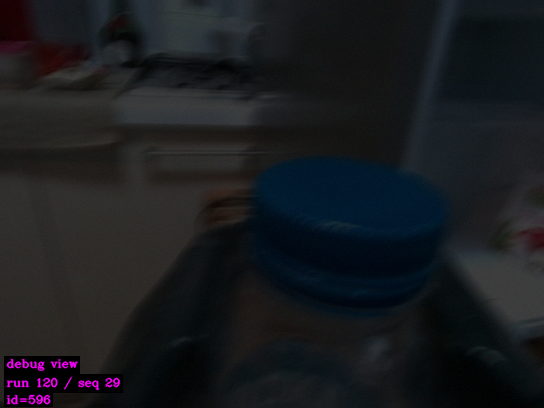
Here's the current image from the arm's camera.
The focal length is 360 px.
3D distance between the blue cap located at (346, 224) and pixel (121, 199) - 67.6 centimeters.
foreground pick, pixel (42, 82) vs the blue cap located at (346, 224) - The blue cap located at (346, 224).
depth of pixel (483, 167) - 50.9 centimeters.
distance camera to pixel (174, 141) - 63.5 centimeters.
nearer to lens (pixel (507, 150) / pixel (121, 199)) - Pixel (507, 150).
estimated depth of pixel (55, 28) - 81.7 centimeters.
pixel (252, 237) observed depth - 6.5 centimeters.
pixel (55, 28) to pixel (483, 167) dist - 93.7 centimeters.
